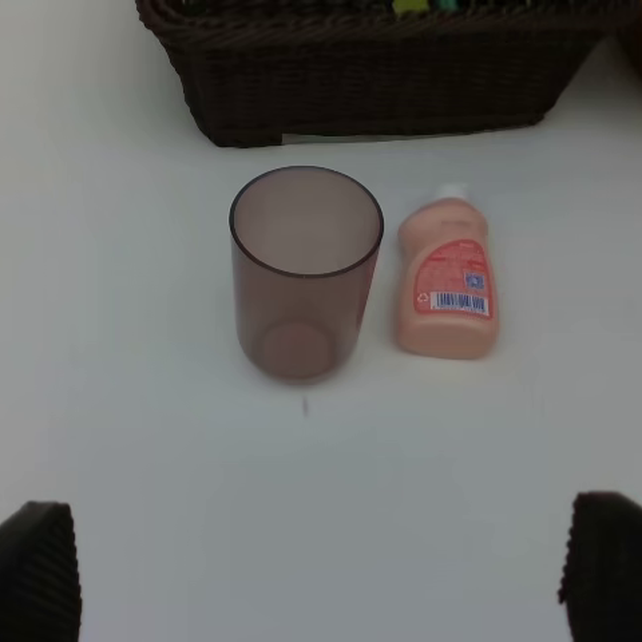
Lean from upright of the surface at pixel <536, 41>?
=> 13°
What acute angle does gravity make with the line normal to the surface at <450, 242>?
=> 5°
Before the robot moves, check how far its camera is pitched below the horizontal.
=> 53°
